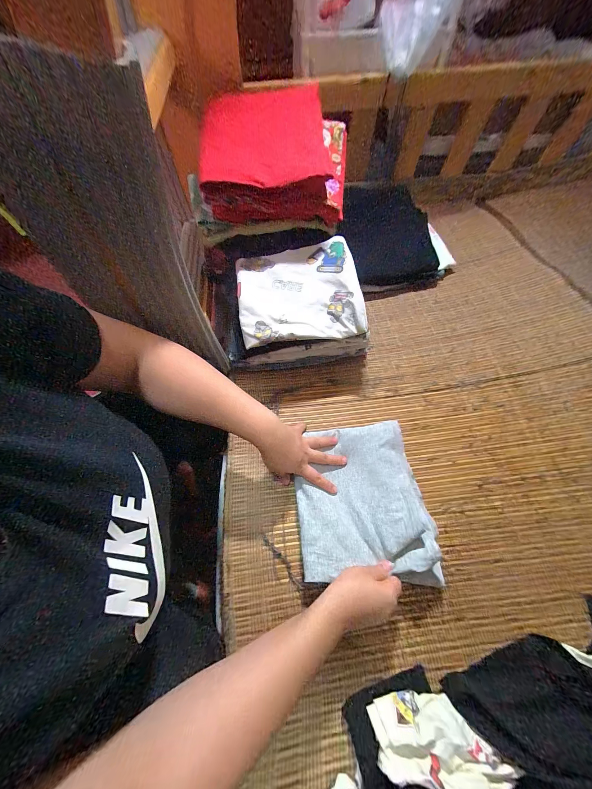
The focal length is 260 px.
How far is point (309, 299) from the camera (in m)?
0.435
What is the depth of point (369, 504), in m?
0.377
